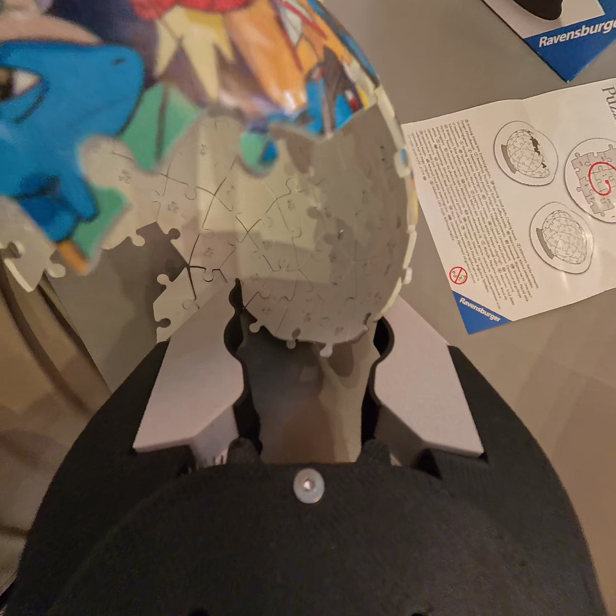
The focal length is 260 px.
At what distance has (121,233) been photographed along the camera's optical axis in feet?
0.459

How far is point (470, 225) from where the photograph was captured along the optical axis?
6.80 inches

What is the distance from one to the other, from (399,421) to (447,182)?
0.573 feet

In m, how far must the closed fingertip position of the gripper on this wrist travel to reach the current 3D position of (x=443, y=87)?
0.177

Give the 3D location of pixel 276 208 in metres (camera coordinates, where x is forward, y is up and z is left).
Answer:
(0.112, 0.043, 0.014)

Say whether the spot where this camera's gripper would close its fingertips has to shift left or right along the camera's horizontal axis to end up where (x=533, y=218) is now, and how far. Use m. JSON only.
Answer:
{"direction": "right", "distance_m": 0.153}

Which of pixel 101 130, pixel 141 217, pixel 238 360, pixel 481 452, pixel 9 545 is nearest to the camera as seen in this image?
pixel 101 130

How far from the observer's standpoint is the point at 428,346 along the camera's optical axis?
0.291ft

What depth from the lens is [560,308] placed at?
0.557 ft

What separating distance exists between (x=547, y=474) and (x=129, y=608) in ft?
0.260

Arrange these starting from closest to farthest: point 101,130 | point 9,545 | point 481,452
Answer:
point 101,130 → point 481,452 → point 9,545

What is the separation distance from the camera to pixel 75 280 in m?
0.146

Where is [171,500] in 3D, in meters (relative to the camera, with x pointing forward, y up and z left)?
(0.047, -0.035, 0.025)

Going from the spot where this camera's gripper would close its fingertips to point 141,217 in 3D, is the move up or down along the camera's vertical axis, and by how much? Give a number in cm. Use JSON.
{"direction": "up", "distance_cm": 3.3}

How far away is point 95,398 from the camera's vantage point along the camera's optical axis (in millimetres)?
178

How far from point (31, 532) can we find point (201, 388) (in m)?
0.037

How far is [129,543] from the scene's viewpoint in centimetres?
4.2

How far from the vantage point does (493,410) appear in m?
0.068

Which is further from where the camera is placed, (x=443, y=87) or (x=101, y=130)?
(x=443, y=87)

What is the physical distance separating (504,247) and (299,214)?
0.491 ft

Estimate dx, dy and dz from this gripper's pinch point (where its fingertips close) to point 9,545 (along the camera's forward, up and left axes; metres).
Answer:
(0.017, -0.171, 0.196)

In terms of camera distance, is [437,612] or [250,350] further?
[250,350]

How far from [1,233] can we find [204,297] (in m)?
0.078

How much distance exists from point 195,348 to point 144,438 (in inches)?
1.22

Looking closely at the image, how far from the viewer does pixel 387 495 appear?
0.158ft

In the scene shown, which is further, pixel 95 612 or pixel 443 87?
pixel 443 87

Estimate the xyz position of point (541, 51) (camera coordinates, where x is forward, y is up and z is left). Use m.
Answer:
(0.193, 0.192, -0.175)
